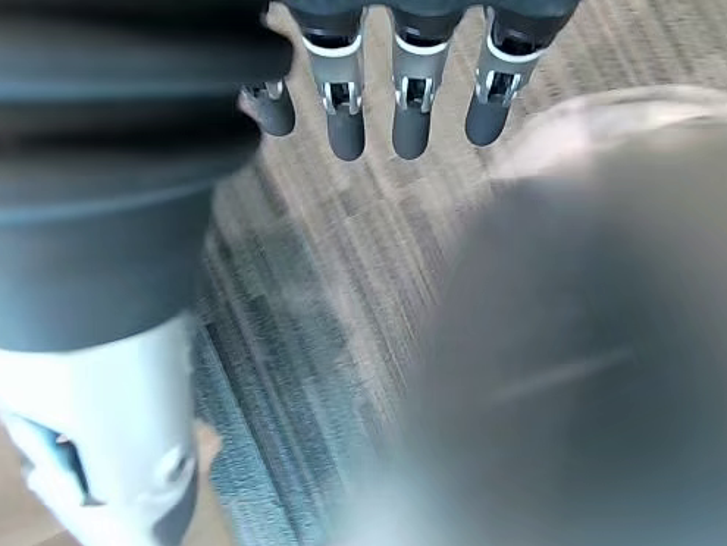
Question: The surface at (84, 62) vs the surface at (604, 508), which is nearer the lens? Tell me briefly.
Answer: the surface at (84, 62)

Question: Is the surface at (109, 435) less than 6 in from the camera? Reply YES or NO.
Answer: YES

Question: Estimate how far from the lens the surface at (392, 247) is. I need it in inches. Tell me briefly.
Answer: Its depth is about 24.1 in.

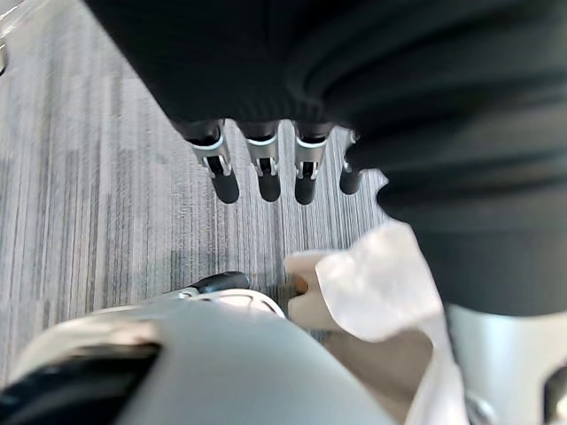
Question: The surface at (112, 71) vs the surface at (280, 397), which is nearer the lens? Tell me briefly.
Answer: the surface at (280, 397)

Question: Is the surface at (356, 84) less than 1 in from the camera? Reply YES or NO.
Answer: NO

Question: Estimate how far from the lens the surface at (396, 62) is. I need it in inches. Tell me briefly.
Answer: Its depth is about 2.0 in.

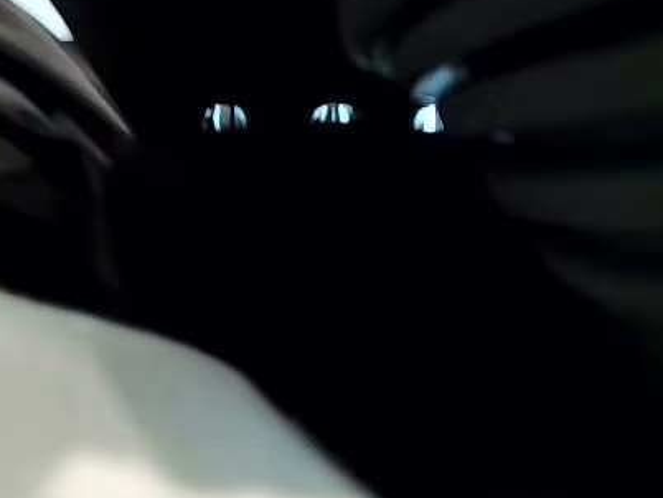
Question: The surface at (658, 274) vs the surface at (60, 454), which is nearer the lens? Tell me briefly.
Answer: the surface at (60, 454)

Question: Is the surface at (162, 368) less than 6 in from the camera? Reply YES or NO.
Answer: YES

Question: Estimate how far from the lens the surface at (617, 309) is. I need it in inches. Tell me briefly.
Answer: Its depth is about 3.8 in.

